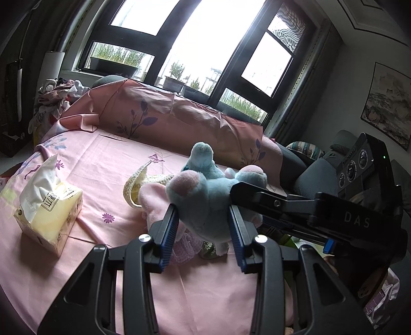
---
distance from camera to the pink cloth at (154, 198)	0.211 m
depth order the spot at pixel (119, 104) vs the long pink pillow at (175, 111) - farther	the long pink pillow at (175, 111)
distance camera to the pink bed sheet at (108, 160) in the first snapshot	0.373 m
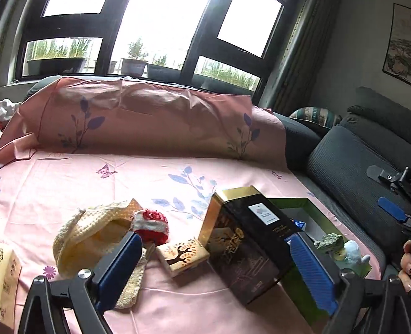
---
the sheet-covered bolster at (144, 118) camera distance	0.559 m
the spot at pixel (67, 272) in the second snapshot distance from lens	0.186 m
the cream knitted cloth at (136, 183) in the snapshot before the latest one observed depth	0.270 m
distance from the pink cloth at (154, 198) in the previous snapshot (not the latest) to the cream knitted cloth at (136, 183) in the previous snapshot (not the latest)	0.082 m
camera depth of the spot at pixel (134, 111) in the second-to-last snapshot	0.551 m
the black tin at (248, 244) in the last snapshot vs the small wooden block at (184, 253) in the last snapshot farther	the small wooden block
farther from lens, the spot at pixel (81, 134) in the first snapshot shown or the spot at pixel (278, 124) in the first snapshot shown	the spot at pixel (278, 124) in the first snapshot shown
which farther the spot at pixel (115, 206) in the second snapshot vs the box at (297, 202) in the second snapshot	the box at (297, 202) in the second snapshot
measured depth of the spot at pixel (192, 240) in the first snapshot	0.244 m
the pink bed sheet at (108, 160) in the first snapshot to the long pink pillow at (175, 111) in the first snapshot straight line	0.353 m
